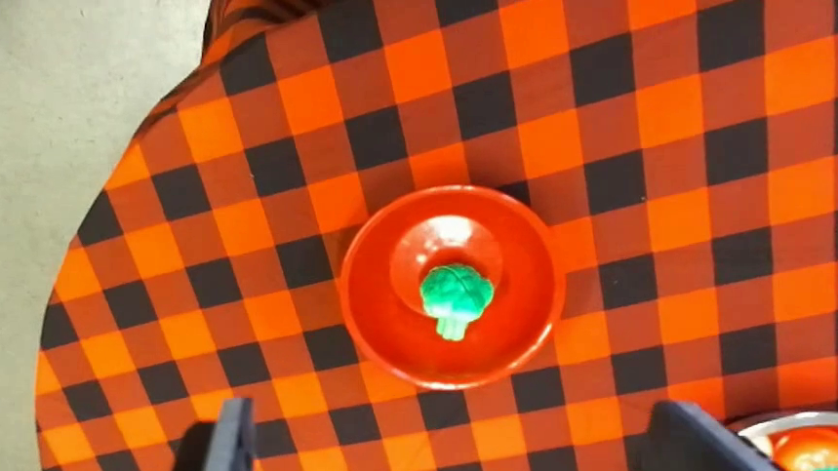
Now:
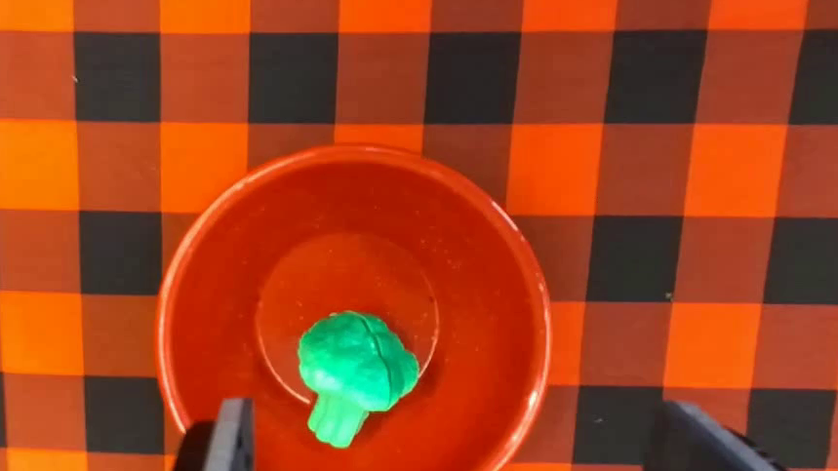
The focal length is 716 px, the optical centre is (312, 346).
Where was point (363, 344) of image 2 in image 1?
[455, 288]
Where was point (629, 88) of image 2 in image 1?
[585, 83]
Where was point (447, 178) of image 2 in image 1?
[479, 193]
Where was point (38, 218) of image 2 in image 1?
[253, 256]
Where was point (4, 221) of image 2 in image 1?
[235, 262]
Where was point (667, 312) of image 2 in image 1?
[644, 207]
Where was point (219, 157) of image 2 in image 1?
[346, 196]
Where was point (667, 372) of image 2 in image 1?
[653, 242]
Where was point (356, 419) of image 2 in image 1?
[462, 326]
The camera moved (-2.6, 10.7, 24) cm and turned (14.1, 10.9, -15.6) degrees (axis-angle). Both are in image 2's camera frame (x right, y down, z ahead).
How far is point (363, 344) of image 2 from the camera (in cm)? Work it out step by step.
Same point in image 1: (455, 288)
Lens distortion: small
Corrected for the turn = (455, 288) rotated by (-14.1, -10.9, 15.6) degrees = (305, 485)
Parallax in y = 485 - 344 = 141 px
Pixels from centre = 485 - 346 = 139 px
Depth = (focal length * move down - pixels from centre * move ahead) / parallax = (716 * 10.7 - 139 * 24) / 141 = (7661.2 - 3336) / 141 = 4325.2 / 141 = 30.7 cm
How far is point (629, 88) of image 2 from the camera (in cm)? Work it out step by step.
Same point in image 1: (585, 83)
Lens distortion: small
Corrected for the turn = (585, 83) rotated by (-14.1, -10.9, 15.6) degrees = (462, 333)
Parallax in y = 333 - 88 = 245 px
Pixels from centre = 333 - 346 = -13 px
Depth = (focal length * move down - pixels from centre * move ahead) / parallax = (716 * 10.7 - (-13) * 24) / 245 = (7661.2 - (-312)) / 245 = 7973.2 / 245 = 32.5 cm
